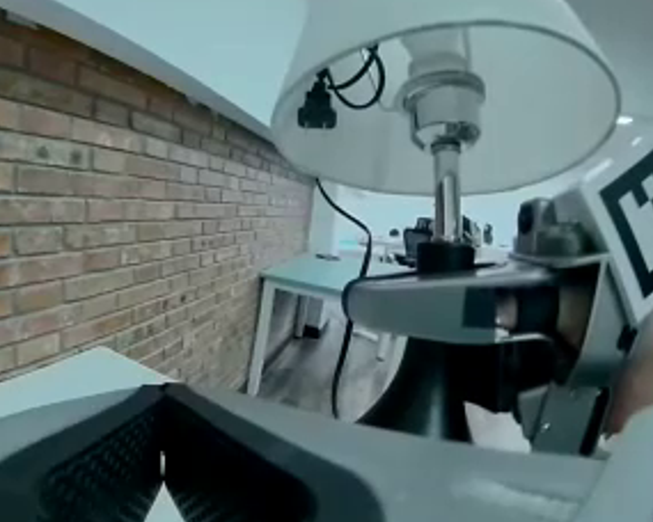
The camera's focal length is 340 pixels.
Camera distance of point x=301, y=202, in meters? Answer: It's 2.537 meters away.
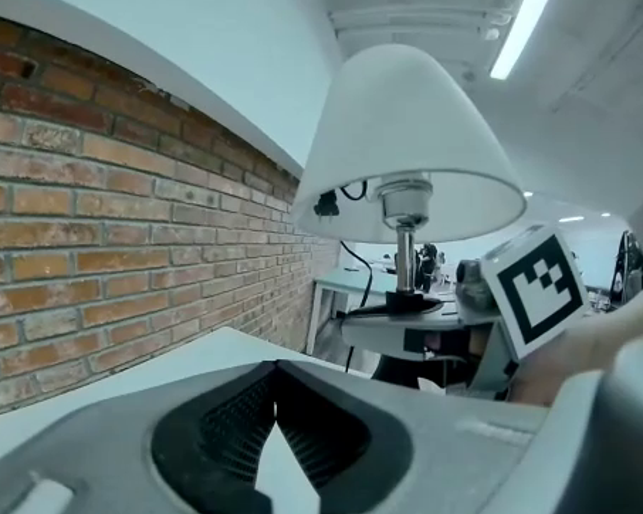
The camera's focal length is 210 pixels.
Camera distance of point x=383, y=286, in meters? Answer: It's 2.016 meters away.
